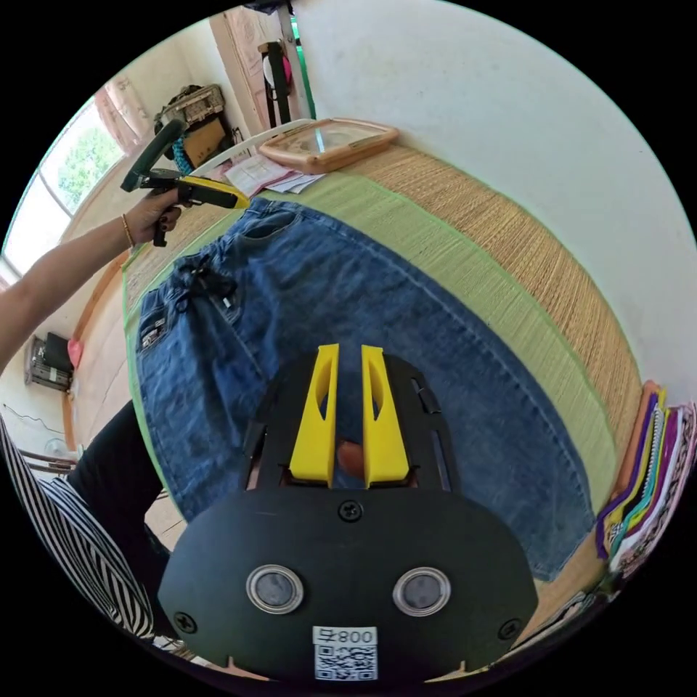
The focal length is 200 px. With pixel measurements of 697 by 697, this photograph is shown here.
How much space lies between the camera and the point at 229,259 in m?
0.35

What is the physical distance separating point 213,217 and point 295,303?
49.1cm

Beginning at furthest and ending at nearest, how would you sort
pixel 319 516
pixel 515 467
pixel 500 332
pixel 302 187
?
pixel 302 187 > pixel 500 332 > pixel 515 467 > pixel 319 516

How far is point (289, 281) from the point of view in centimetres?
33.5

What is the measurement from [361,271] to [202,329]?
309 millimetres

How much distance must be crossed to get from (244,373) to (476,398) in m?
0.35

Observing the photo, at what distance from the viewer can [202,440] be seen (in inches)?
10.40

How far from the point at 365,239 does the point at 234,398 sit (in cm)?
35.7

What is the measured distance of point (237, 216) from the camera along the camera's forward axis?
43.2cm

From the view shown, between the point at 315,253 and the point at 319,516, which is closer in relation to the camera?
the point at 319,516

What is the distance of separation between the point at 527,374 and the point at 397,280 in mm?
274

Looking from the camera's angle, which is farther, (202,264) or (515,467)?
(202,264)

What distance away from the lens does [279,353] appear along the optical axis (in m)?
0.29

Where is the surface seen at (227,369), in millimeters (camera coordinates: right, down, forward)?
(-197, 22, 287)

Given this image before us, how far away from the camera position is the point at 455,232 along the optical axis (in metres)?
0.35

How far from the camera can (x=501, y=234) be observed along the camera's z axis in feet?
1.13

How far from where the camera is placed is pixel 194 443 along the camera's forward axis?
0.26 m

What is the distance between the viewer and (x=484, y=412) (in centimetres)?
25.7

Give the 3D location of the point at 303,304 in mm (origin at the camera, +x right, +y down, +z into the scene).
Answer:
(-77, -84, 320)

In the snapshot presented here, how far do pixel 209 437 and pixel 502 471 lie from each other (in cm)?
46.6

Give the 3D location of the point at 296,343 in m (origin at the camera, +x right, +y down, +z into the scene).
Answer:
(-0.082, -0.018, 0.298)

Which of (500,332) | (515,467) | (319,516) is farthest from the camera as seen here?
(500,332)

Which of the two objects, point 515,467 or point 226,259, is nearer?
point 515,467
